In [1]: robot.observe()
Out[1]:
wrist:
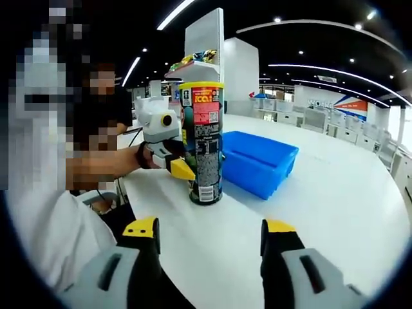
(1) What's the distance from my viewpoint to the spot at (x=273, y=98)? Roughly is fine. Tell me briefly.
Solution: About 93 inches from the camera.
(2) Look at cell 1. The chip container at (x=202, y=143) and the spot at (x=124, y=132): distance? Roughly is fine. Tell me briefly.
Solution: They're about 36 inches apart.
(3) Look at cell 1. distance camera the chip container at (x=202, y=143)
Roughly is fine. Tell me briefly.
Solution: Roughly 8 inches from the viewpoint.
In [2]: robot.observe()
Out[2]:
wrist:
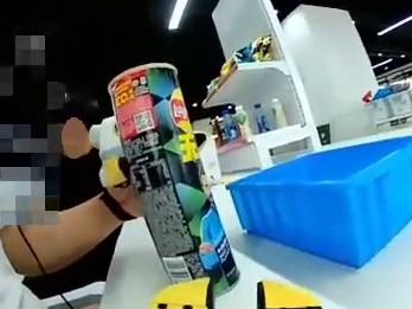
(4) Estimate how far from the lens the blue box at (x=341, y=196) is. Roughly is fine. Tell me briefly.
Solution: Its depth is about 6 inches.
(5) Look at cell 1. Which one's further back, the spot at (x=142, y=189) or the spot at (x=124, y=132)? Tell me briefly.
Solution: That would be the spot at (x=124, y=132).
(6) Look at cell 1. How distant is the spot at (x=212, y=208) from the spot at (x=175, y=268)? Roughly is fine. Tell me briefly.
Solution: Somewhere around 5 inches.
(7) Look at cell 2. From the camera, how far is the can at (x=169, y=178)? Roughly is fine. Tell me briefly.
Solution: 8 inches, roughly.
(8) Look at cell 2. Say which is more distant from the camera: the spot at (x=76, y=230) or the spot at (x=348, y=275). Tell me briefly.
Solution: The spot at (x=76, y=230).
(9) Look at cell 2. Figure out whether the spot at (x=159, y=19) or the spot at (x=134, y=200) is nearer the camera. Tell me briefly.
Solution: The spot at (x=134, y=200), by the look of it.
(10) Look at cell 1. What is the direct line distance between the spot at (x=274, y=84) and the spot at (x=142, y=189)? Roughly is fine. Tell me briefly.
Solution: My estimate is 256 inches.
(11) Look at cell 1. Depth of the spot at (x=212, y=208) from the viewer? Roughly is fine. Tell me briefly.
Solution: Approximately 9 inches.
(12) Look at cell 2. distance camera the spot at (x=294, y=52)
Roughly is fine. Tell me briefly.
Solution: Somewhere near 118 inches.
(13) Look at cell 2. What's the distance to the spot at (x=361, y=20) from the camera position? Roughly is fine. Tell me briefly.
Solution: Around 144 inches.
